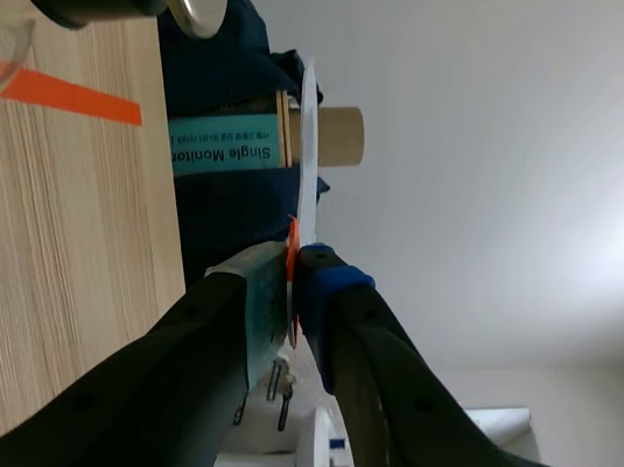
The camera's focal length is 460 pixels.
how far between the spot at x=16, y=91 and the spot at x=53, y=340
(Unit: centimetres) 14.8 centimetres.
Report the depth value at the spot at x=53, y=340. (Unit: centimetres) 28.4 centimetres.
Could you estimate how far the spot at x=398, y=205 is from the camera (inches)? 53.0 inches.
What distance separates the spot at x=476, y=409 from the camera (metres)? 2.304 metres.
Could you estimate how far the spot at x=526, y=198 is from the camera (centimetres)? 129.3 centimetres.
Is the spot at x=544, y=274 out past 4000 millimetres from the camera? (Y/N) N.
